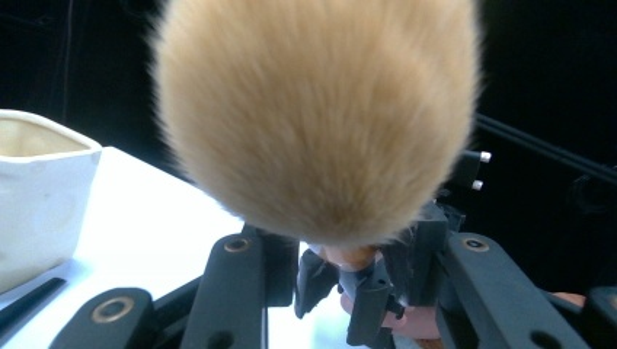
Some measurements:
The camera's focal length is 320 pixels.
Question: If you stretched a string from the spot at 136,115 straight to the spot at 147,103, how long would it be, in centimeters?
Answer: Approximately 6.1 centimeters.

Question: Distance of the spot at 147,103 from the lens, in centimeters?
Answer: I'd say 101.7 centimeters.

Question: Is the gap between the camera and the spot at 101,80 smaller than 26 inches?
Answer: Nope.

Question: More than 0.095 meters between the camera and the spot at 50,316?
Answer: Yep.

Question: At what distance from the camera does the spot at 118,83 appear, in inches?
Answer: Depth: 40.4 inches.

